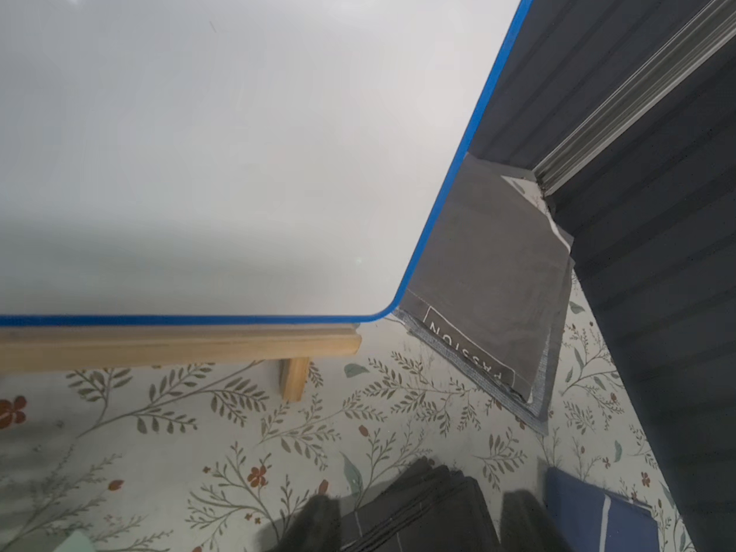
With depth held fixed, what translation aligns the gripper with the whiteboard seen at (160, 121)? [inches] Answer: Left 3.8in, then up 2.9in.
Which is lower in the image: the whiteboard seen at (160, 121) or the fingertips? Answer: The fingertips.
